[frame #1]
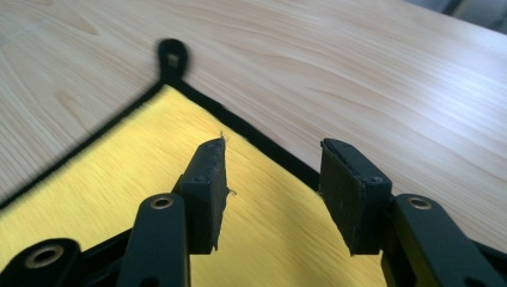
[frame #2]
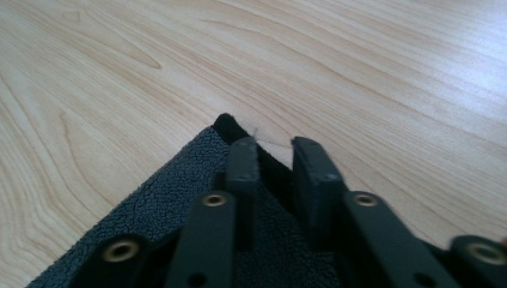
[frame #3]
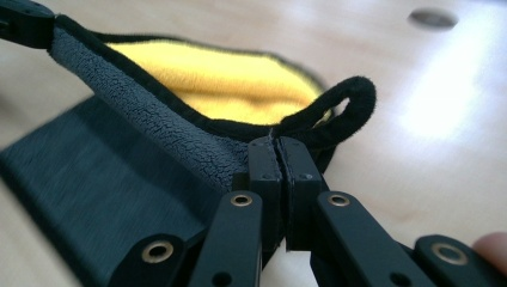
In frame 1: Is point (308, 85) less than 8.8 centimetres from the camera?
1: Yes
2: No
2
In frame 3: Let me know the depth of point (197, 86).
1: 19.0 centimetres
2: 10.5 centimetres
1
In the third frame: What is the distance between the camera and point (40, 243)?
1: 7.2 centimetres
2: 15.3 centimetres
2
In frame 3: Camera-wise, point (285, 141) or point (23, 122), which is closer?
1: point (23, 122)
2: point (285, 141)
2
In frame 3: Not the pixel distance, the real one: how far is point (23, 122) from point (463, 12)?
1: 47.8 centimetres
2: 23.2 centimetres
1
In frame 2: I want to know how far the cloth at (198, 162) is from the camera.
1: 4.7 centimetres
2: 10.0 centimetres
2
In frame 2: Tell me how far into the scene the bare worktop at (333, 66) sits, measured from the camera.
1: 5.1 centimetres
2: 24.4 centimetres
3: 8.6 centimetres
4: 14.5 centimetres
4
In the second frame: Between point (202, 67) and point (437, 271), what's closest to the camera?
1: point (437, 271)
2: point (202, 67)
1
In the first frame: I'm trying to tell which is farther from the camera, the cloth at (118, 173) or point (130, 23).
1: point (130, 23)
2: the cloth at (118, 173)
1
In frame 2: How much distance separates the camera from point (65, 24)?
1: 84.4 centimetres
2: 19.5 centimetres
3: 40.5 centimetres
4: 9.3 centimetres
2
